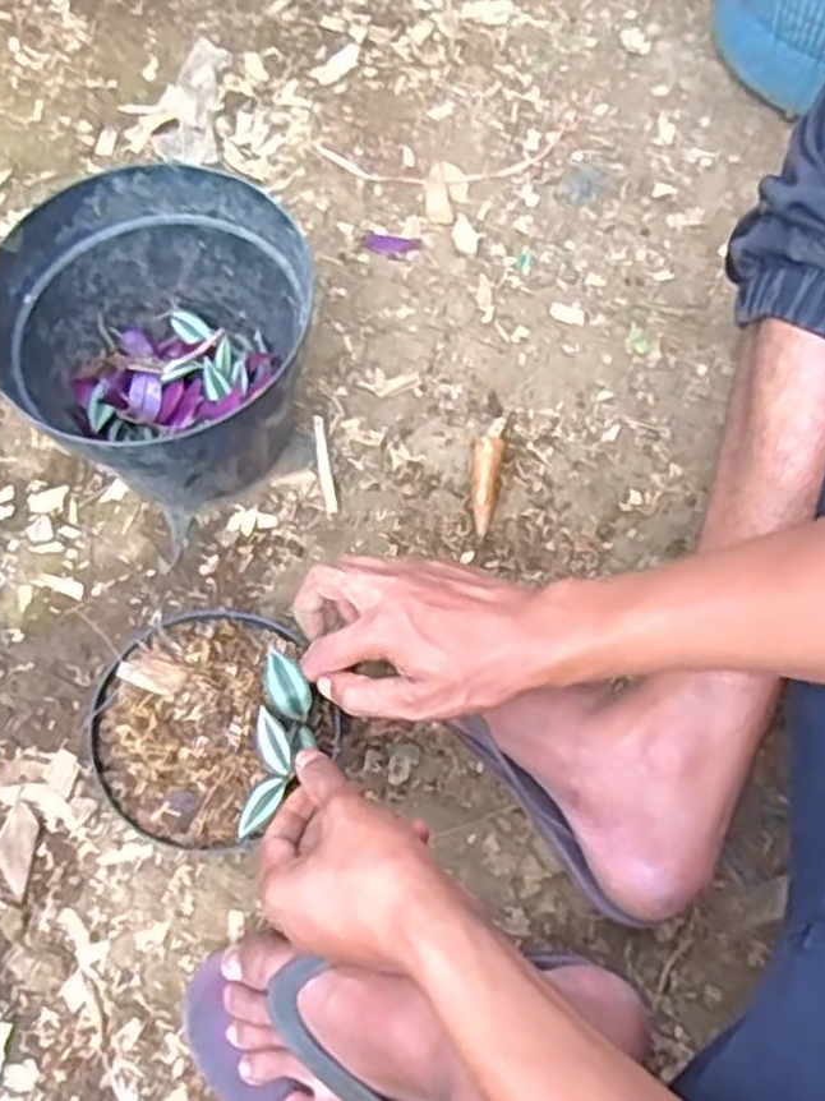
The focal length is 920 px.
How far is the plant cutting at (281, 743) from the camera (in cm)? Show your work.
Opposite edges: (275, 647), (244, 840)
Actual size ≈ 11.4 cm
Size in pixels = √((275 - 244)² + (840 - 647)²) = 195 px
Distance from the camera = focal length · actual size / size in pixels = 920 · 11.4 / 195 = 53.8 cm
